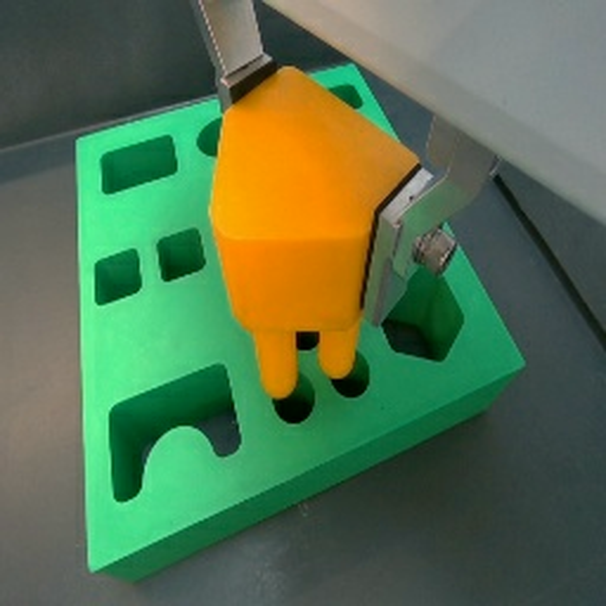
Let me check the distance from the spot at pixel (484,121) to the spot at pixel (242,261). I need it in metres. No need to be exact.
0.07
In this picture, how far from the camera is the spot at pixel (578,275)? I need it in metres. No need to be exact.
0.27
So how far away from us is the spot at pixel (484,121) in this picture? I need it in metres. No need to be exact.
0.07
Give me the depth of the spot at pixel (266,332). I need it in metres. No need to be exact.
0.15
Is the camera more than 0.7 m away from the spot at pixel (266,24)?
No.
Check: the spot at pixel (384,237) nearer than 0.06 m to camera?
No.
